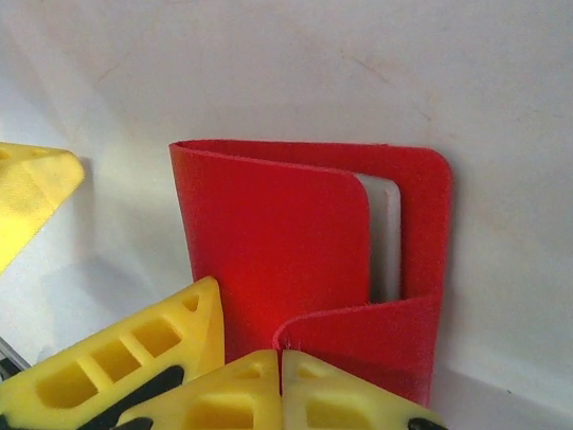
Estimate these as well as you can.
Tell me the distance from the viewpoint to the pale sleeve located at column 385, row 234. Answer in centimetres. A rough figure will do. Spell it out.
nine centimetres
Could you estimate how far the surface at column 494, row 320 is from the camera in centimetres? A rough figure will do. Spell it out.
nine centimetres
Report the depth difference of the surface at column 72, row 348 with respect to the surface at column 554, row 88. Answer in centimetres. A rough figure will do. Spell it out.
two centimetres
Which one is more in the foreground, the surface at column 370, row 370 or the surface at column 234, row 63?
the surface at column 370, row 370
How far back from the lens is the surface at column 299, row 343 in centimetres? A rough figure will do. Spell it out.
nine centimetres
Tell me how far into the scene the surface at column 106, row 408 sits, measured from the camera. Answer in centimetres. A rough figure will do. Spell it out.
nine centimetres
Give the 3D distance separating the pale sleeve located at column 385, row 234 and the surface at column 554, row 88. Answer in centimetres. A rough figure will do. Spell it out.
four centimetres
